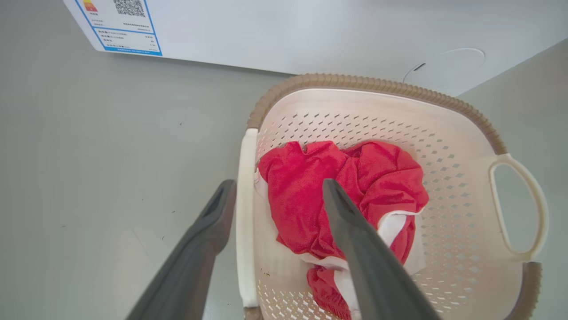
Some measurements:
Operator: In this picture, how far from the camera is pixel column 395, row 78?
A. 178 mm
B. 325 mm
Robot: B.
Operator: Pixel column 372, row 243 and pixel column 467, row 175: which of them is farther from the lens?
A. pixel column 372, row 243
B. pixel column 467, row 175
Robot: B.
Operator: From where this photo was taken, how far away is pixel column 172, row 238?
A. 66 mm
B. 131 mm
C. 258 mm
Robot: C.
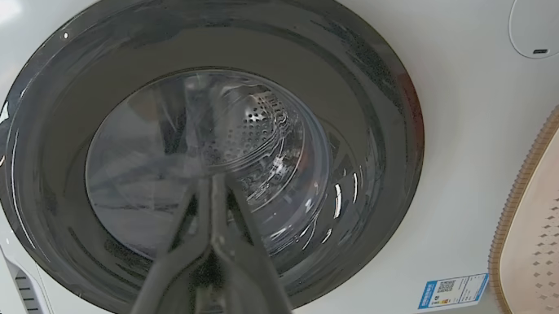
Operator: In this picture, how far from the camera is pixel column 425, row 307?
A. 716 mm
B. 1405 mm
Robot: A.
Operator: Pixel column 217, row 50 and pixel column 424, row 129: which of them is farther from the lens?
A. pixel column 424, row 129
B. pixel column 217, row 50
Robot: A.
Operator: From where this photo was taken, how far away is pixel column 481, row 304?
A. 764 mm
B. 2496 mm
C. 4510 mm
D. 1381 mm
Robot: A.
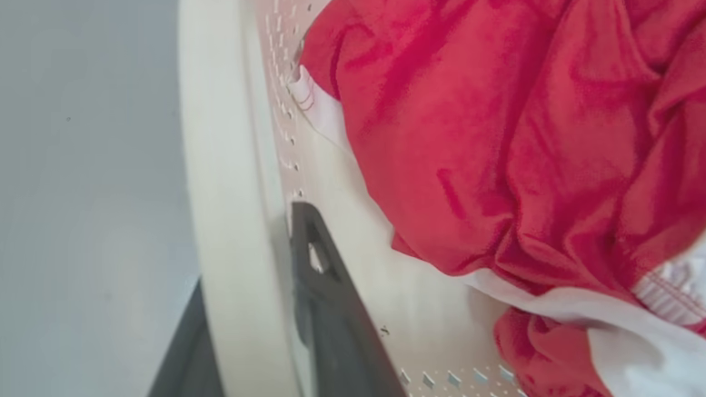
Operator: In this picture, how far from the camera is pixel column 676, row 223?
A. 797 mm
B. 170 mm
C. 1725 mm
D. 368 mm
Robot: B.
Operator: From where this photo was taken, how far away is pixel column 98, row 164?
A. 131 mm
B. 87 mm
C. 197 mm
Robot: C.
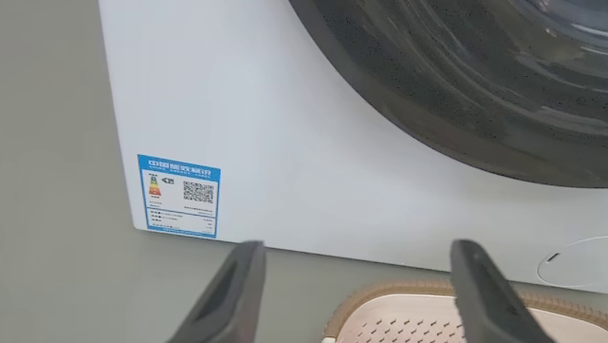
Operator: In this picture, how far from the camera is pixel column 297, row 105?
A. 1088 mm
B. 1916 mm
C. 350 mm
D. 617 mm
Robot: C.
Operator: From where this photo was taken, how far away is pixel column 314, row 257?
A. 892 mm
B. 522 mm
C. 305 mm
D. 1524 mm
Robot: B.
